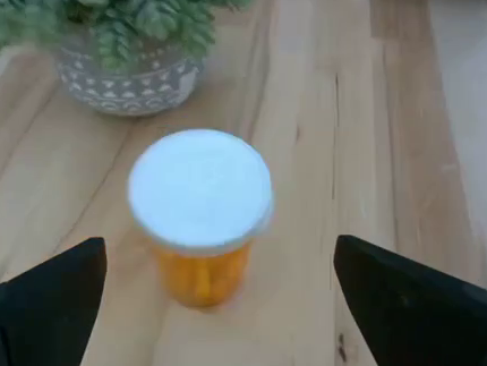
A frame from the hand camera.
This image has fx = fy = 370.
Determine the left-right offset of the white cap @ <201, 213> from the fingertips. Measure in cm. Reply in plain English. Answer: 0.7 cm left to line up with the white cap @ <201, 213>.
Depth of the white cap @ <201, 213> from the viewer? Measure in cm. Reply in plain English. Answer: The camera is 10.9 cm from the white cap @ <201, 213>.
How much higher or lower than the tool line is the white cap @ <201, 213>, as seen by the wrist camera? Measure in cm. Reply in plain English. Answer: Looks like 1.1 cm up.
